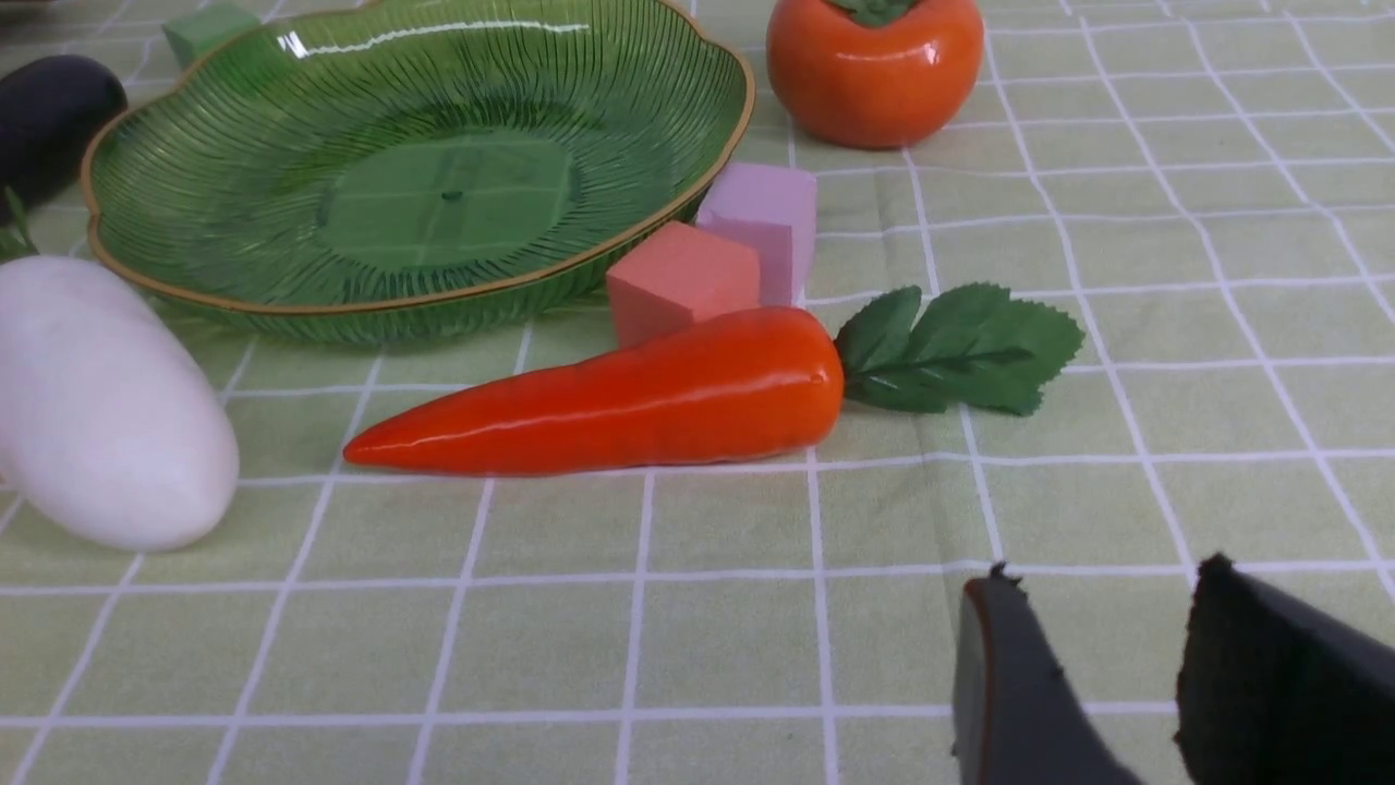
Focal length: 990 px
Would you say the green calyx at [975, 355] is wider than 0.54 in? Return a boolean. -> True
